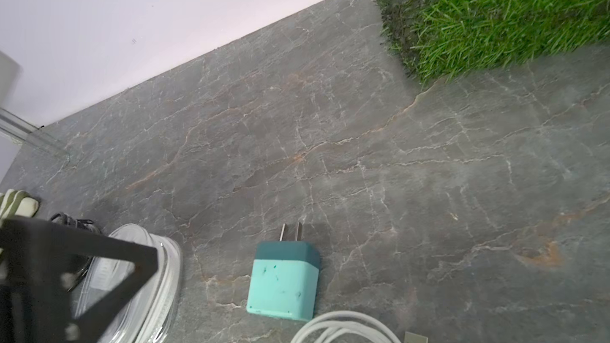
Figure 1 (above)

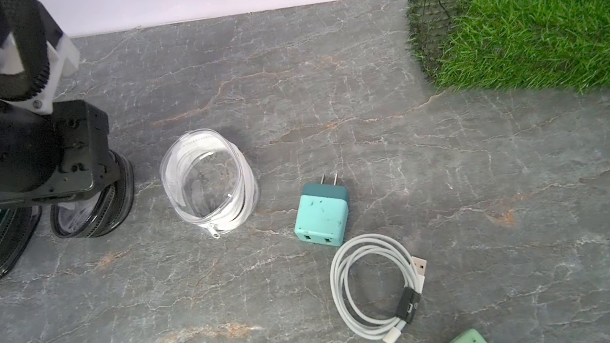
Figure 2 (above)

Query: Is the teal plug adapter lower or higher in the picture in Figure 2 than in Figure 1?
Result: higher
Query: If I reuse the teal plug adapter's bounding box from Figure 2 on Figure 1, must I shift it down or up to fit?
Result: down
